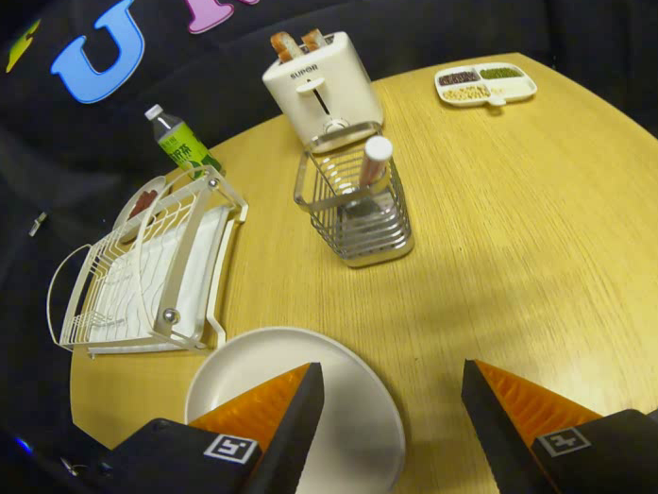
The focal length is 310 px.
The z-distance from the camera to the white toaster near column 322, row 86 is 328 millimeters.
The white dish rack near column 149, row 275 lies at a distance from the wooden table near column 555, row 256 of about 539 millimeters.
The z-distance from the camera to the green-labelled bottle near column 182, row 144 is 462 millimeters.
The white plate near column 338, row 426 appears at a camera distance of 195 millimeters.
The scene depth at the spot at column 198, row 387 is 239 millimeters.
The wooden table near column 555, row 256 has a depth from the camera of 197 millimeters.
The distance of the white plate near column 338, row 426 from the green-labelled bottle near column 182, row 144 is about 508 millimeters.
In camera coordinates, the white dish rack near column 149, row 275 has a depth of 446 millimeters.
